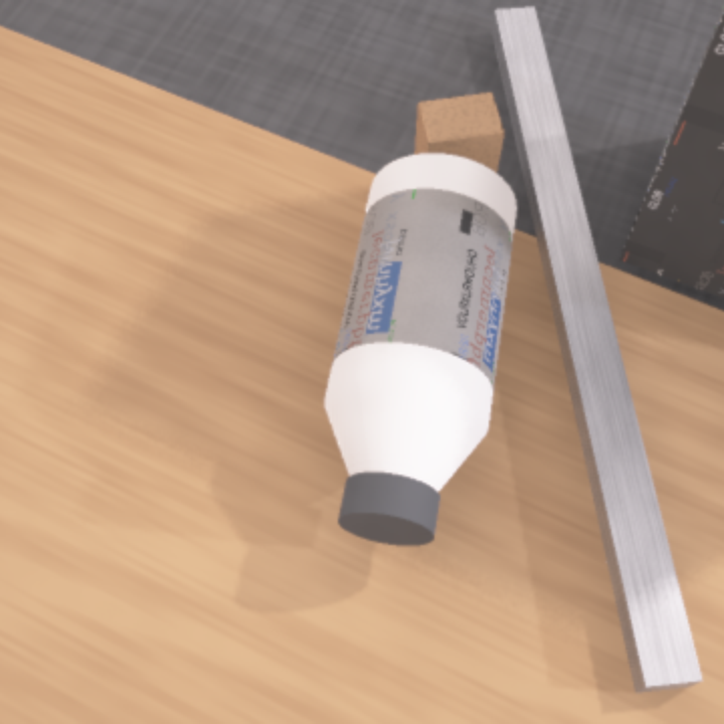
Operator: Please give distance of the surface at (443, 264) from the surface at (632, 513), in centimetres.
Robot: 10 centimetres.
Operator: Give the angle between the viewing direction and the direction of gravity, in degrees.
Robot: 27°.
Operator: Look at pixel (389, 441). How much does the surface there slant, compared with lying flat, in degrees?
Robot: 31°.
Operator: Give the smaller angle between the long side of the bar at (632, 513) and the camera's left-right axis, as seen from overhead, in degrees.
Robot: 84°.
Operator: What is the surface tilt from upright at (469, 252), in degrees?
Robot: 63°.
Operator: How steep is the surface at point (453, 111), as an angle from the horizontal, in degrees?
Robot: 0°.
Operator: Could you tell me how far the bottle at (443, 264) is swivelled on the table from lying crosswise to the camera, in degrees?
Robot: 80°.
